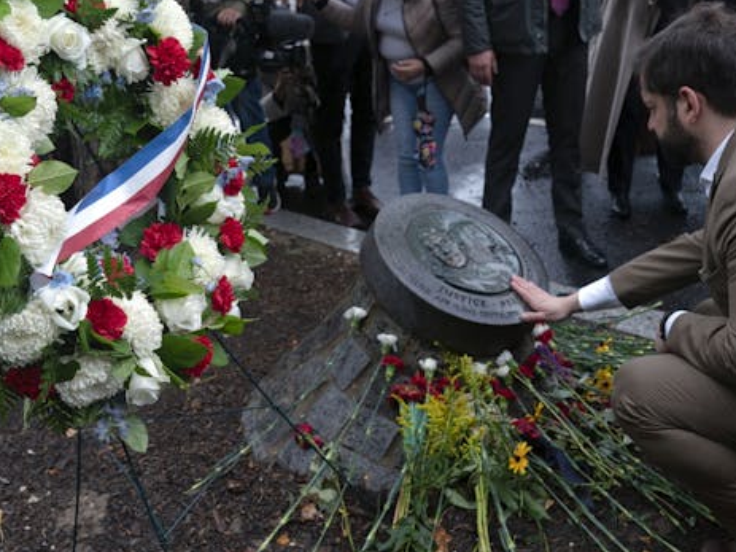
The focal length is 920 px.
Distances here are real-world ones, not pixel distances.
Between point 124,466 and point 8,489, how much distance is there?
0.39 m

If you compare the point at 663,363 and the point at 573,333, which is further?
the point at 573,333

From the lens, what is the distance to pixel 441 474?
2845 millimetres

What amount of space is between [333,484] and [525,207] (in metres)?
3.22

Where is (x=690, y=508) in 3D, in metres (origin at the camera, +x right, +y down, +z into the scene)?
(1.03, 0.74, 2.85)

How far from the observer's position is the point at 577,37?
455 centimetres

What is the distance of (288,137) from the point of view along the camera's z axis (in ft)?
18.8

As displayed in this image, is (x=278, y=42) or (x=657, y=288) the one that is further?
(x=278, y=42)

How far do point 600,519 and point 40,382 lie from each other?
172cm

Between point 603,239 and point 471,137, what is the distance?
92.5 inches

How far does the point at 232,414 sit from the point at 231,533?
67 cm

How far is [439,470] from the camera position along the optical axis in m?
2.87

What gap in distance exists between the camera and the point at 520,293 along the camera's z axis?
302 centimetres

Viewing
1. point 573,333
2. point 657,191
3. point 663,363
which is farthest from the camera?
point 657,191

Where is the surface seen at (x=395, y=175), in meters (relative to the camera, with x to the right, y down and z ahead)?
(0.19, -0.71, 6.53)

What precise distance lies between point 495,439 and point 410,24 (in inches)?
95.3

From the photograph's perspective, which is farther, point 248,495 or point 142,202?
point 248,495

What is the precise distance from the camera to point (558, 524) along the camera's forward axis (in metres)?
2.86

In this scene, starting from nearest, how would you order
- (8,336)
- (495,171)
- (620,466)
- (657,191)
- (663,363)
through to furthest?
(8,336) < (663,363) < (620,466) < (495,171) < (657,191)

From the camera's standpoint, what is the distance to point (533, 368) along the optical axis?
3.20m

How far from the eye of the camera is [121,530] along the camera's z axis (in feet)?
9.87

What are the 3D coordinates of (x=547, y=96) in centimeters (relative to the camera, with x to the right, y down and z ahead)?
(94, -94, 479)

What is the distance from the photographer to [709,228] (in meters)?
2.32
